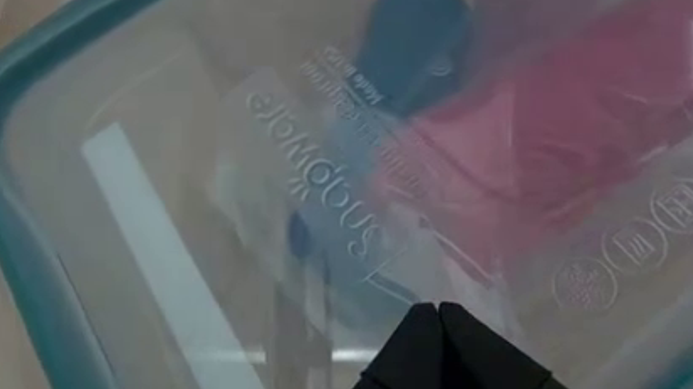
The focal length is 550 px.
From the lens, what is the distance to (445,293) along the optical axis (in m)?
0.183

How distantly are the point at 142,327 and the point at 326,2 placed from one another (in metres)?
0.160

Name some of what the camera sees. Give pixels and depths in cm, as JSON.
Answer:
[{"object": "lid", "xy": [46, 83], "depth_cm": 27.4}]

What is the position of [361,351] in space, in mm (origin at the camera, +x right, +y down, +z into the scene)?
(5, 54, 184)

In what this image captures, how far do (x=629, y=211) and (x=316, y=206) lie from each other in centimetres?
11.2

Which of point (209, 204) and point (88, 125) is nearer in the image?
point (209, 204)

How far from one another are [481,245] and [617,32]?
0.329 ft

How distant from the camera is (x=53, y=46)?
0.278 meters

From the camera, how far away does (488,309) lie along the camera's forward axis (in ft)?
0.577

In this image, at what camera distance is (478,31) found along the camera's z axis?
0.226 meters

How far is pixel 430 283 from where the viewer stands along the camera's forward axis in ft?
0.610

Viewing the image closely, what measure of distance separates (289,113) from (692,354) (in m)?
0.171

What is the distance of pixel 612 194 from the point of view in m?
0.182

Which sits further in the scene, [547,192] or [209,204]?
[209,204]

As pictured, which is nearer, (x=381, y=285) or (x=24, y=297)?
(x=381, y=285)

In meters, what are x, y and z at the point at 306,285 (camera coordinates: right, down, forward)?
(-0.014, 0.034, 0.200)

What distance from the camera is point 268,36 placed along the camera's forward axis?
256mm

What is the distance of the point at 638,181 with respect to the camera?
181mm
